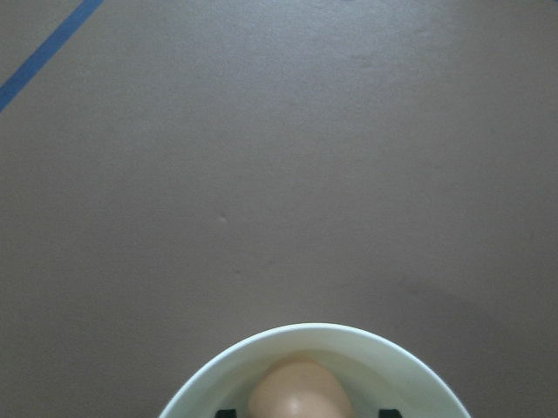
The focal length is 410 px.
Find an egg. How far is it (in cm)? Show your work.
Position in the image: (297, 387)
Endpoints: (255, 387), (341, 387)
Apparent span = 341 - 255 = 86 px
Actual span ≈ 3.4 cm
Distance = focal length · actual span / apparent span = 410 · 3.4 / 86 = 16.2 cm
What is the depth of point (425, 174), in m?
0.225
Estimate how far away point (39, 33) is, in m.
0.233
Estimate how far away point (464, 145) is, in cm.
23.5
